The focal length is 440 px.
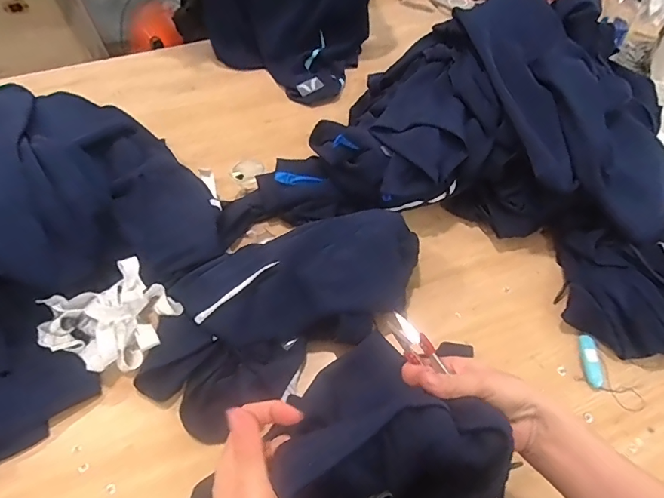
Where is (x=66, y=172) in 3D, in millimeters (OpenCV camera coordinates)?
(-314, -91, 553)

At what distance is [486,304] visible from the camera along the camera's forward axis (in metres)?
0.607

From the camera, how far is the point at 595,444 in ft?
1.114

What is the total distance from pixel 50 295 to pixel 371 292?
1.303ft

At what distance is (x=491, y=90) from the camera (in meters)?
0.613

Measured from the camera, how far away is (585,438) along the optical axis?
0.342 metres

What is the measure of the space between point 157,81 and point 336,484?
928 millimetres

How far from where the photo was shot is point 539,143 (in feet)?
1.871

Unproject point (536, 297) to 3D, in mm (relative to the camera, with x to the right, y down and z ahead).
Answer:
(291, 69, 602)

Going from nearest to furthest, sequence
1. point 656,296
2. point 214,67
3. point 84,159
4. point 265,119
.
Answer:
1. point 656,296
2. point 84,159
3. point 265,119
4. point 214,67

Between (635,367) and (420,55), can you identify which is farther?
(420,55)

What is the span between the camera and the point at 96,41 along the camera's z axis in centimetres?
208.8

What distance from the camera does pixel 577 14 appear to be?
23.60 inches

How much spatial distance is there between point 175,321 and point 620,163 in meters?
0.637

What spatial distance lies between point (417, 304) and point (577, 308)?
21.3 cm

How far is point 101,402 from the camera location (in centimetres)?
57.3

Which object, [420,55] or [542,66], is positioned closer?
[542,66]

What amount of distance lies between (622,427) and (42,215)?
71.1 cm

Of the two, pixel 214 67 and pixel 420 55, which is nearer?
pixel 420 55

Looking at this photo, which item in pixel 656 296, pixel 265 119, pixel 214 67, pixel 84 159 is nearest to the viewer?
pixel 656 296

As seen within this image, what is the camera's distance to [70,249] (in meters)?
0.556

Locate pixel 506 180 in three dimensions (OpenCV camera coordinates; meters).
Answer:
(0.254, -0.099, 0.619)

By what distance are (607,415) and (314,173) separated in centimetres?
53.2
